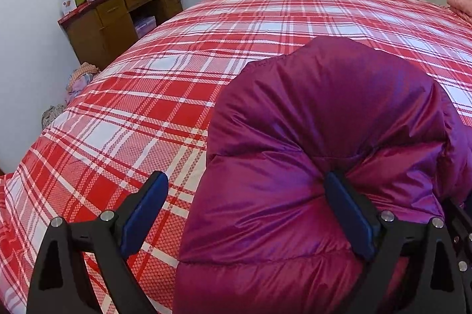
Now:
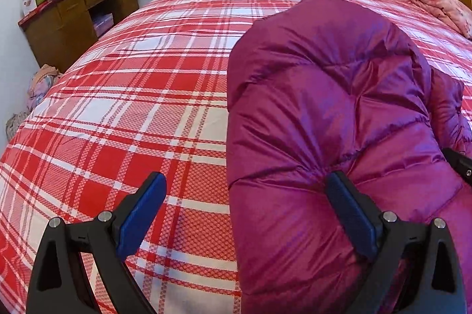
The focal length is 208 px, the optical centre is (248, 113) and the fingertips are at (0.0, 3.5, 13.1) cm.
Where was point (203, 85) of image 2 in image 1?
[205, 121]
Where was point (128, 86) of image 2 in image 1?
[134, 112]
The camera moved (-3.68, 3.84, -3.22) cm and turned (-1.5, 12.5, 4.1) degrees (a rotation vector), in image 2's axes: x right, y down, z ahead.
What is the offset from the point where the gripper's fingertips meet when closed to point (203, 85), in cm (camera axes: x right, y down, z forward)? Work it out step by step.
Same point in image 1: (205, 121)
Lens distortion: small
Corrected for the turn = (205, 121) rotated by (1.5, -12.5, -4.1) degrees = (155, 121)
Disparity in x = 155 - 203 = -48 px
Pixels from centre = 155 - 248 = -93 px
Depth = (focal length * move right - pixels from centre * move ahead) / disparity = (208 * (-3.68) - (-93) * (-3.22)) / (-48) = (-765.44 - 299.46) / (-48) = -1064.9 / (-48) = 22.2 cm
Right of the camera = (x - centre x) * depth / focal length = (203 - 248) * 22.2 / 208 = -4.8 cm
Down from the camera = (y - centre y) * depth / focal length = (85 - 113) * 22.2 / 208 = -3.0 cm
Offset = (right, down, depth) - fingertips = (-4.8, -3.0, 22.2) - (0.0, 3.5, 13.1) = (-4.8, -6.5, 9.1) cm
Would closing now pinch that exact spot? no
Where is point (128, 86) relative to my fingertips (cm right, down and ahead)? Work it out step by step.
Same point in image 1: (134, 112)
Lens distortion: significant, but it mostly cancels in the depth
Corrected for the turn = (134, 112) rotated by (1.5, -12.5, -4.1) degrees = (66, 117)
Disparity in x = 66 - 128 = -62 px
Pixels from centre = 66 - 248 = -182 px
Depth = (focal length * move right - pixels from centre * move ahead) / disparity = (208 * (-3.68) - (-182) * (-3.22)) / (-62) = (-765.44 - 586.04) / (-62) = -1351.48 / (-62) = 21.8 cm
Right of the camera ~ -14.4 cm
Down from the camera ~ -3.2 cm
Offset = (right, down, depth) - fingertips = (-14.4, -3.2, 21.8) - (0.0, 3.5, 13.1) = (-14.4, -6.7, 8.7) cm
Would closing now pinch that exact spot? no
